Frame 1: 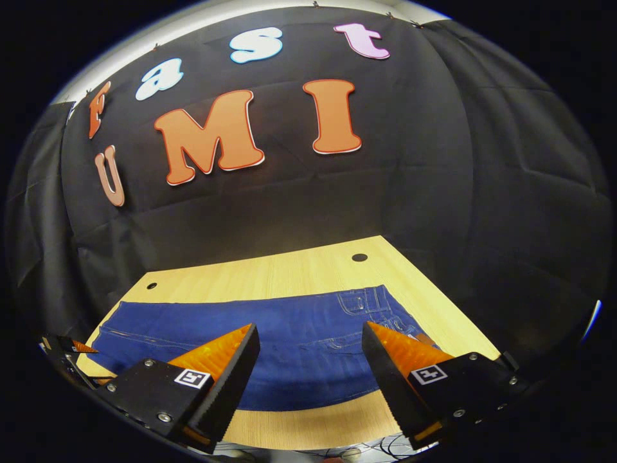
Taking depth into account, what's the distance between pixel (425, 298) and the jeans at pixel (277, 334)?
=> 35.2cm
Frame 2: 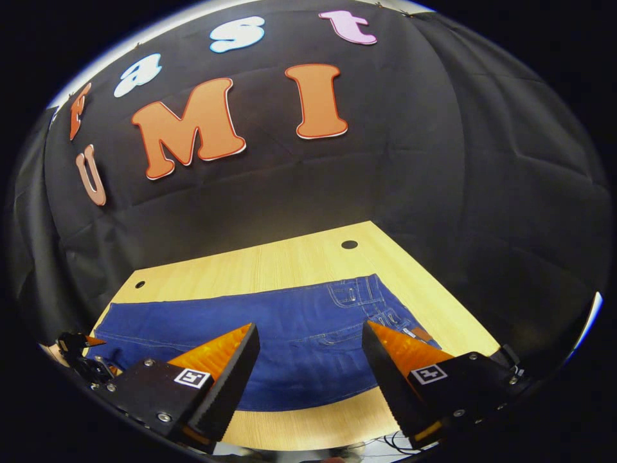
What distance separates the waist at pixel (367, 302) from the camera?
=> 39.0cm
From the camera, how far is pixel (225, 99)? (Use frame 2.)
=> 45.7cm
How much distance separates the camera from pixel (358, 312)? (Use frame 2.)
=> 36.7cm
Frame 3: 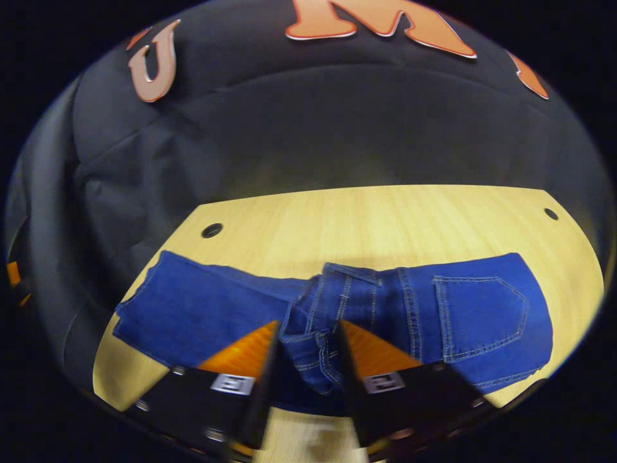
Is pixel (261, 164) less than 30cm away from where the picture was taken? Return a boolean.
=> false
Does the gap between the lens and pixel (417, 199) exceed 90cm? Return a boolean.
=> false
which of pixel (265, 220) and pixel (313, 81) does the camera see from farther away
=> pixel (265, 220)
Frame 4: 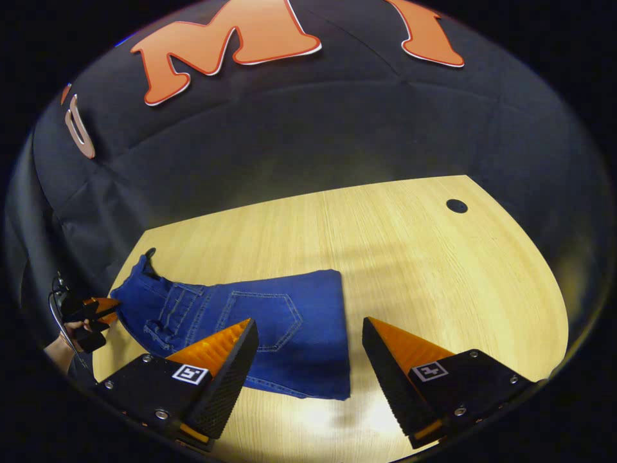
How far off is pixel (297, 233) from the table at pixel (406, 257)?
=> 23.0cm
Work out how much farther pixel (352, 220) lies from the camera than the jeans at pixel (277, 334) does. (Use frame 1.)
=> 39.5cm
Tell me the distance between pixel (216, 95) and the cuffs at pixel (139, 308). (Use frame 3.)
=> 49.4cm
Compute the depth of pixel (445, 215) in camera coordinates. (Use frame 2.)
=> 73.7cm
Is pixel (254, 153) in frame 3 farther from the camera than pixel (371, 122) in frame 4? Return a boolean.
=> true
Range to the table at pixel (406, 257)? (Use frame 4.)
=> 32.9cm
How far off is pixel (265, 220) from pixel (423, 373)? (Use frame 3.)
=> 43.2cm
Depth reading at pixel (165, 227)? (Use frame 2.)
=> 64.2cm
